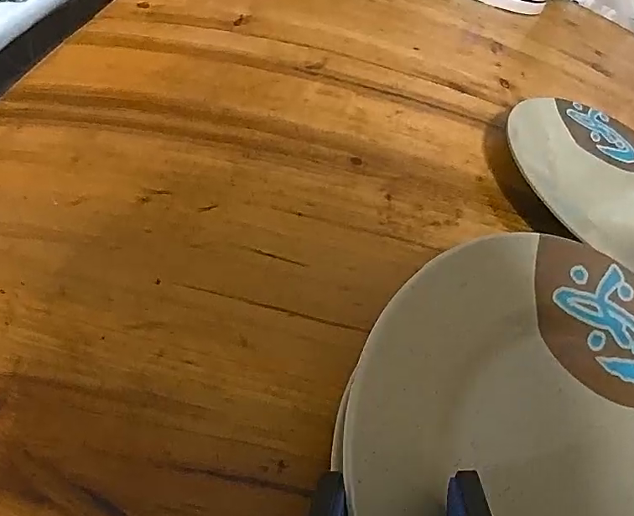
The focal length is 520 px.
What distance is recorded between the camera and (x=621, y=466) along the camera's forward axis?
0.13m

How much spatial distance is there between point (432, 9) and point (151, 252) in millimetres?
319

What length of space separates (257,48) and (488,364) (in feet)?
0.74

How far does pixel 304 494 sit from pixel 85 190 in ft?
0.48

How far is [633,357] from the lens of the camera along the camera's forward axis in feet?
0.49

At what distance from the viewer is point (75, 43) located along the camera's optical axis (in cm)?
27.2

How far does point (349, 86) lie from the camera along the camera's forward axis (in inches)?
10.71

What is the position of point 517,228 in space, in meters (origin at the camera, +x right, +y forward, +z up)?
(0.090, 0.222, 0.015)

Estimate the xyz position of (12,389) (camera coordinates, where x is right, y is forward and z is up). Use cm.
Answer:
(-9.9, 14.0, -3.6)

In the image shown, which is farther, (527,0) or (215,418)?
(527,0)

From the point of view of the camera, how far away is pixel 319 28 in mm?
314

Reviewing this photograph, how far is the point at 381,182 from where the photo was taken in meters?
0.22

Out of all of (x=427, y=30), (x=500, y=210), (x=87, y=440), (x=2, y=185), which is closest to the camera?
(x=87, y=440)

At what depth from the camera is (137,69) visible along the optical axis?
257 mm

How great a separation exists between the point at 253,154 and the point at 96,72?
114mm

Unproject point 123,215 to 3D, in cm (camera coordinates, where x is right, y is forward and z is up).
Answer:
(-7.5, 19.1, 1.9)

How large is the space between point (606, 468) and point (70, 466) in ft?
0.54

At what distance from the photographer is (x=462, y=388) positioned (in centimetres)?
13.7

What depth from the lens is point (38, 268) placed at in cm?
17.0

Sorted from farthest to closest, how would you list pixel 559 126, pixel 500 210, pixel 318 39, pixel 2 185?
pixel 318 39 → pixel 559 126 → pixel 500 210 → pixel 2 185

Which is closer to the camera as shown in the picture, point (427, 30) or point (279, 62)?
point (279, 62)

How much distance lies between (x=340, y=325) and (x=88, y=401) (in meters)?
0.09

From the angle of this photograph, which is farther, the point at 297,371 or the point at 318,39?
the point at 318,39
